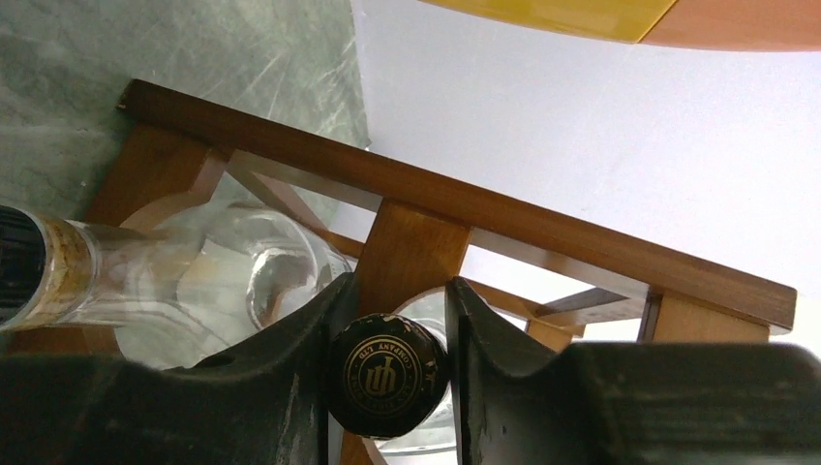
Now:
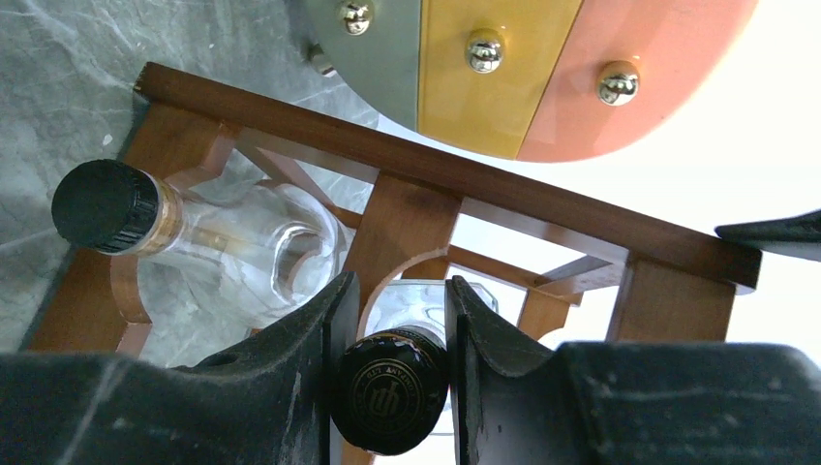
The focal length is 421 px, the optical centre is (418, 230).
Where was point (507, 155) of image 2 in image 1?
[601, 35]
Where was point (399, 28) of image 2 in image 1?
out of view
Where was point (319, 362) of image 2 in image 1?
on the gripper
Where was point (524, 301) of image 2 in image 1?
hidden
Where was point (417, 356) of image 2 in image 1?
moved
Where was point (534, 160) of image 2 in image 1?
[694, 49]
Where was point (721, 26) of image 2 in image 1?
out of view
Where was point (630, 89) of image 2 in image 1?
out of view
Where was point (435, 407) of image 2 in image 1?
on the gripper
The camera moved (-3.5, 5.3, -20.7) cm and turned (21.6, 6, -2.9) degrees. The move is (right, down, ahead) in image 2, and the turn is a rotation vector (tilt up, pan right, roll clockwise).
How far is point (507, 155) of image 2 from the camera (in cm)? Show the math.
Same point in image 1: (601, 35)
Lens distortion: small
Without the rotation = (601, 35) rotated by (-21.6, -6, 2.9) degrees = (542, 217)
Shift in y = 217 - 155 = 62 px
Pixels from centre = 217 - 230 = -13 px
Depth = (focal length × move down - pixels from centre × move ahead) / shift = (421 × 5.3 - (-13) × (-20.7)) / 62 = (2231.3 - 269.1) / 62 = 1962.2 / 62 = 31.6 cm
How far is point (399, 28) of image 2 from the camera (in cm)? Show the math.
Same point in image 1: out of view, so can't triangulate
Depth by eye ≈ 24.4 cm
